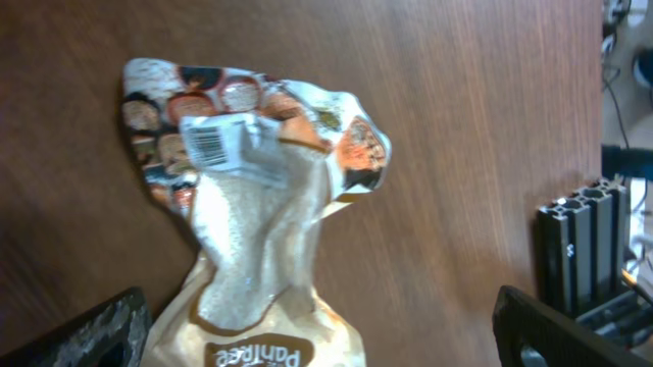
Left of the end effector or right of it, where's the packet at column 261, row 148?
left
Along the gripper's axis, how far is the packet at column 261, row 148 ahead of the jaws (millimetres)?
about 77 mm
